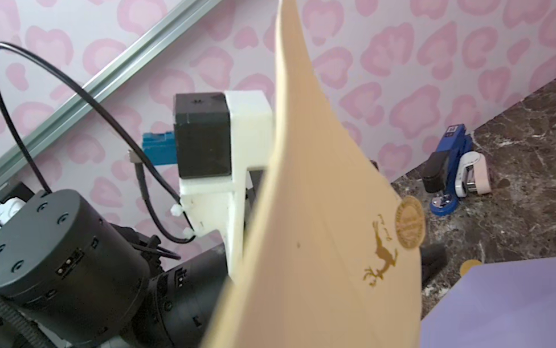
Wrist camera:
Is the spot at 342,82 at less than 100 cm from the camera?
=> yep
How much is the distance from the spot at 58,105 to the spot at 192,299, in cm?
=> 51.6 cm
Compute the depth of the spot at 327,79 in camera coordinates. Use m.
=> 0.630 m
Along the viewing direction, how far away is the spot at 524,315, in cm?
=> 39.3 cm
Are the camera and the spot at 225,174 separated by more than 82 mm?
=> yep
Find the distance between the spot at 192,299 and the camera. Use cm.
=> 20.4 cm
